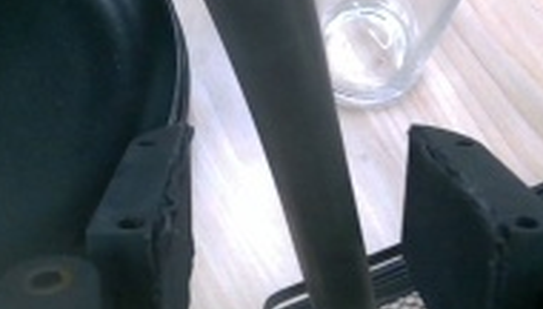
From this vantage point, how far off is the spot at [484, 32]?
11.7 in.

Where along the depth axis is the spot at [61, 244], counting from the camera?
8.8 in.

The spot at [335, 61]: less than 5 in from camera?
No.

